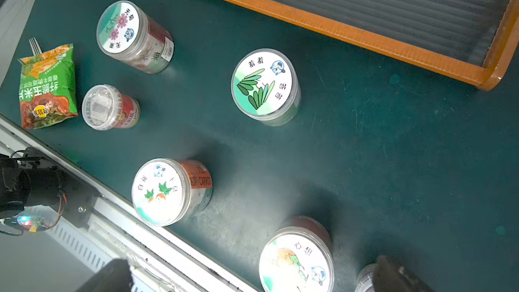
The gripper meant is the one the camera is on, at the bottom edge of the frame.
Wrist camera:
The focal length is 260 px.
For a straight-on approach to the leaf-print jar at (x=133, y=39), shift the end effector 0.18 m left and 0.03 m up.
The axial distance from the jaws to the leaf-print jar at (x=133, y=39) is 0.34 m.
